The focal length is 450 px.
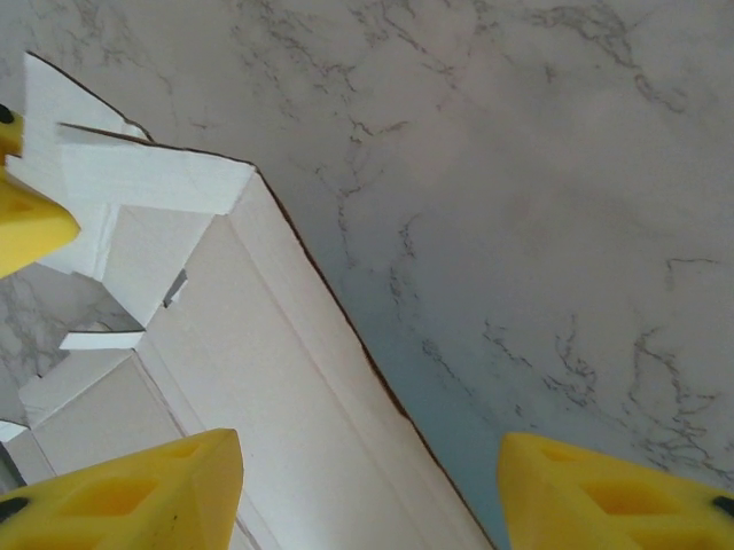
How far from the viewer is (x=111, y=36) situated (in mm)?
294

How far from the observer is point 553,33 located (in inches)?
6.64

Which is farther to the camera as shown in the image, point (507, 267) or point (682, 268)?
point (507, 267)

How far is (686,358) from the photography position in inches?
6.08

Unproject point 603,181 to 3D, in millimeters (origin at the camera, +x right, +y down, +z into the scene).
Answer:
(86, -35, 164)

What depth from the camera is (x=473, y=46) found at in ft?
0.601

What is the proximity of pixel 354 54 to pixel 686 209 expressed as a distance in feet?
0.496

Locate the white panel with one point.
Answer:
[229,344]

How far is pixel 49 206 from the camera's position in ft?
0.487

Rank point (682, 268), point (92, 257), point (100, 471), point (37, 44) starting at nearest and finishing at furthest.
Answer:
point (100, 471) → point (682, 268) → point (92, 257) → point (37, 44)

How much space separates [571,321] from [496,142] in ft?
0.250

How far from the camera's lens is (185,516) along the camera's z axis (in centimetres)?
6.7

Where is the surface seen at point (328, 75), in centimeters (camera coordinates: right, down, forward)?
(-1.8, -9.8, 21.7)

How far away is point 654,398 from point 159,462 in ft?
0.531

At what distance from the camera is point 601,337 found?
0.167m

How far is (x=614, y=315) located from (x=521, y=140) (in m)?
0.075

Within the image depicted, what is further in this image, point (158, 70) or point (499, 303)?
point (158, 70)

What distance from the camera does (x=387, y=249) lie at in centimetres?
20.7
